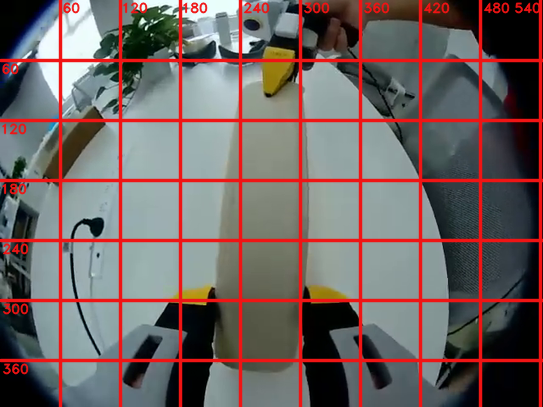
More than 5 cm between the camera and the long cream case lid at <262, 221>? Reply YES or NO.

YES.

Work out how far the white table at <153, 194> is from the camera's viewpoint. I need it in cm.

Roughly 24.3 cm.

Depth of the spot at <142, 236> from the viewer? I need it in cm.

Roughly 21.2 cm.

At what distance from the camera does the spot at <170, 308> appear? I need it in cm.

Roughly 7.3 cm.

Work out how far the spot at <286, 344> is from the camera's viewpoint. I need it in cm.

Roughly 8.4 cm.

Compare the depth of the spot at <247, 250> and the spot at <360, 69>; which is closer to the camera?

The spot at <247, 250>.

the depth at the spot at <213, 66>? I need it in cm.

Roughly 47.7 cm.

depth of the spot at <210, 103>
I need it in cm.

Roughly 34.5 cm.

